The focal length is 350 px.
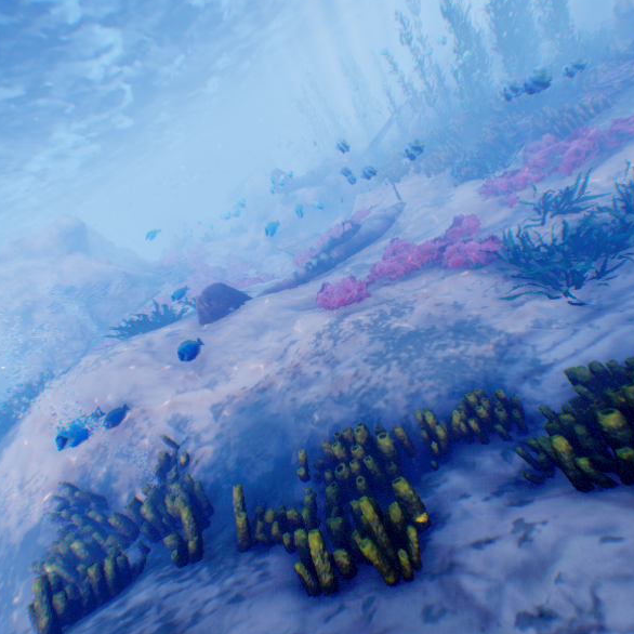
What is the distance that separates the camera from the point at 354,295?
9.13 metres

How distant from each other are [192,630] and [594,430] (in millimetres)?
4119

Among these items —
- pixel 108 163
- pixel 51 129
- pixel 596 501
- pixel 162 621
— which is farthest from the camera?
pixel 108 163

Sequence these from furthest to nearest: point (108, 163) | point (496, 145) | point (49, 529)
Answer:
1. point (108, 163)
2. point (496, 145)
3. point (49, 529)

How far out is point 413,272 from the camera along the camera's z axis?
997 cm

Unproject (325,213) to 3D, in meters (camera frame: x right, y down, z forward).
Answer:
(0.67, -8.44, 28.21)

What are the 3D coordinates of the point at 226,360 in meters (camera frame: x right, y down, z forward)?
(-2.28, 1.10, 8.74)

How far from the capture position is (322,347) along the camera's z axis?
7942 millimetres

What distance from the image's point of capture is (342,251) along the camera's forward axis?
520 inches

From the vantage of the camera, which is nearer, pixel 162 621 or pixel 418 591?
pixel 418 591

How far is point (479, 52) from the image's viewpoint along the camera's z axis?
58.7ft

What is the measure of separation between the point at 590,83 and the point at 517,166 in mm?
3377

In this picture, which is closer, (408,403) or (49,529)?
(408,403)

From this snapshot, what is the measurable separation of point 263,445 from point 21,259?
2516cm

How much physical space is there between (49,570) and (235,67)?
1599 inches

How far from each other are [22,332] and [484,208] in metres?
25.2

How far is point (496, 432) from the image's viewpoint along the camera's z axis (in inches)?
184

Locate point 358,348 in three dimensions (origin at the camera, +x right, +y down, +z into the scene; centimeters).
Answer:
(91, 69, 753)

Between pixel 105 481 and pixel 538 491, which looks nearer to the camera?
pixel 538 491

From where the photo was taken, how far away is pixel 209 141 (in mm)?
73635

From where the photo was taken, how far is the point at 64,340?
1771 cm

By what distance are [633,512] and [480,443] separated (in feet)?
7.56

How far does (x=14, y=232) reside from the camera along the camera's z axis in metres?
40.0
